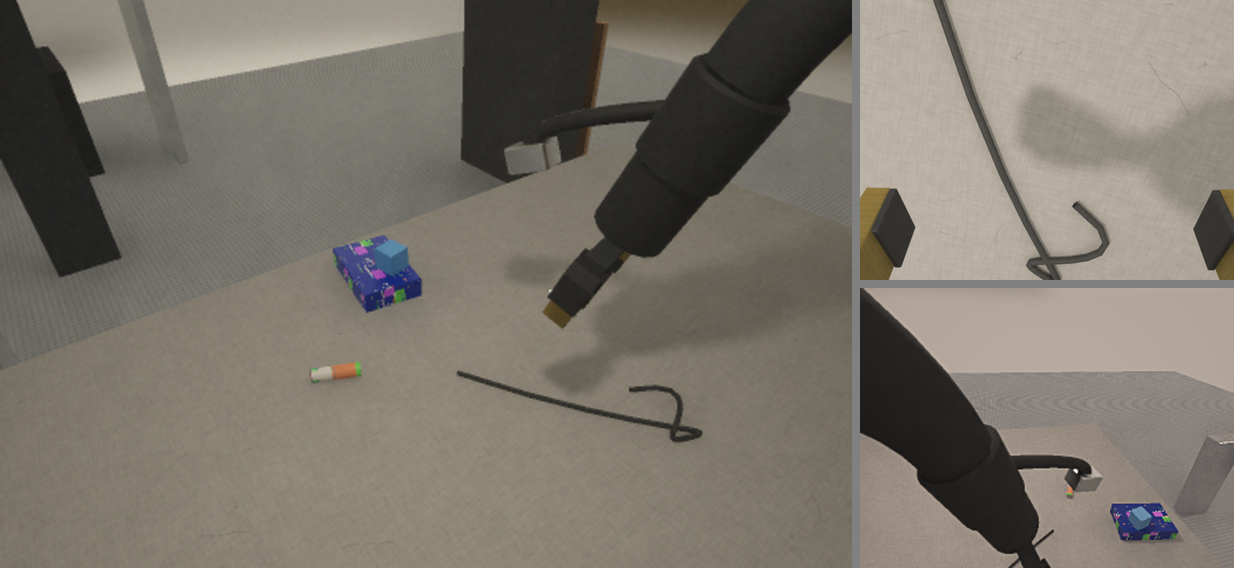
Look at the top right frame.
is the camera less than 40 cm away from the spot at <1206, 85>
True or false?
true
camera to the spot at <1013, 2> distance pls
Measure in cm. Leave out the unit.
18.6
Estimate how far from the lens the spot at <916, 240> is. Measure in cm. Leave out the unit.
25.1
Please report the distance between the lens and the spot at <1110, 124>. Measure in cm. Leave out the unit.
20.8
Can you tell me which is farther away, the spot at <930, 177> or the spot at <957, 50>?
spot at <930, 177>
